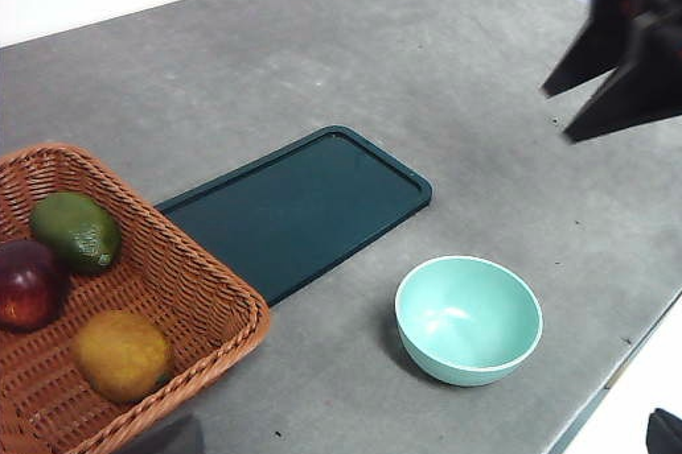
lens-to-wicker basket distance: 47.0 cm
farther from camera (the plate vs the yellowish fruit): the plate
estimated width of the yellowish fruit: 5.0 cm
